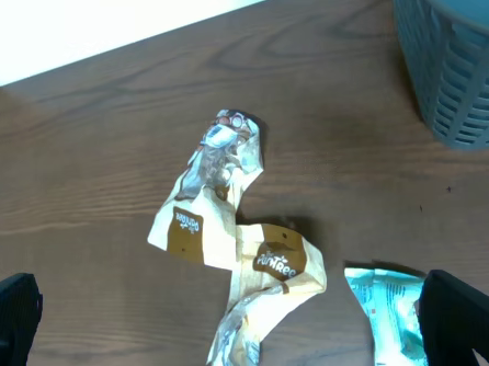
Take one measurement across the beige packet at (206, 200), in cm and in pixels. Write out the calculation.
Physical size: about 22.3 cm
Edge pixels: (189, 259), (233, 111)
Size in pixels = sqrt((233 - 189)^2 + (259 - 111)^2) = 154 px
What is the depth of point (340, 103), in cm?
49.3
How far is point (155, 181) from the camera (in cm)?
56.2
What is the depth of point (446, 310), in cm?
8.5
